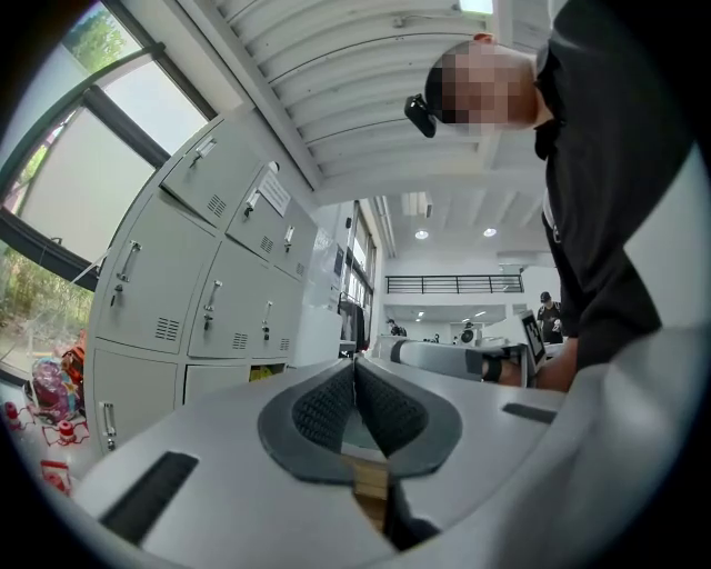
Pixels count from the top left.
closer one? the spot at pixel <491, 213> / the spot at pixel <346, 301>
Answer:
The spot at pixel <346, 301>, by the look of it.
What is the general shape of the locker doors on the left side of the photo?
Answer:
Rectangular
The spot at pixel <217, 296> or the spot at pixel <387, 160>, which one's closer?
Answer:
It's the spot at pixel <217, 296>.
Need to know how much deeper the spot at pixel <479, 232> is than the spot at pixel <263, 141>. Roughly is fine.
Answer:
Estimated 418 centimetres.
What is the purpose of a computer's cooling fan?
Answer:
A cooling fan moves air through the computer to carry heat away from its components.
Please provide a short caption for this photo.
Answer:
Gripper view of a room with lockers
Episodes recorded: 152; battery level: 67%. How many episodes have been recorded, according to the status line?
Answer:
According to the status line, 152 episodes have been recorded.
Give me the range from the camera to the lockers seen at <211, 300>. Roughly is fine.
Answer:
49 centimetres from the camera.
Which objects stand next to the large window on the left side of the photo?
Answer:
A bank of grey metal lockers stands next to the window.
